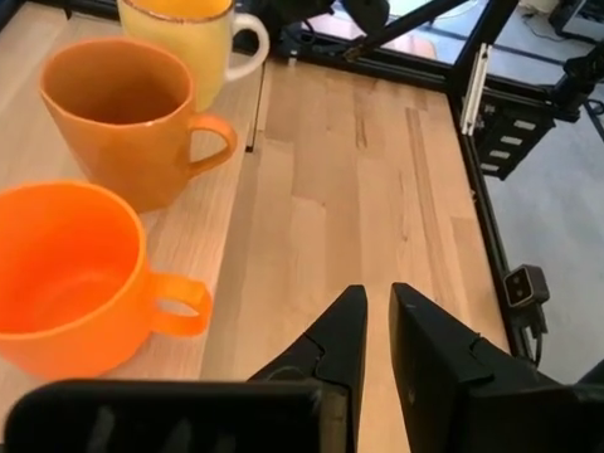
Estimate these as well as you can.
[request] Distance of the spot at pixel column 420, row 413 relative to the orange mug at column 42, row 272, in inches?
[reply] Roughly 9.7 in in a straight line.
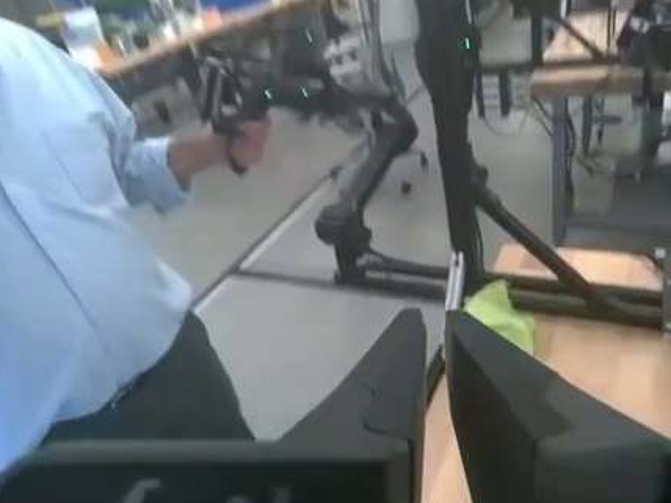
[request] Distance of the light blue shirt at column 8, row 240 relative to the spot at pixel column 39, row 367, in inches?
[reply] Roughly 6.6 in in a straight line.
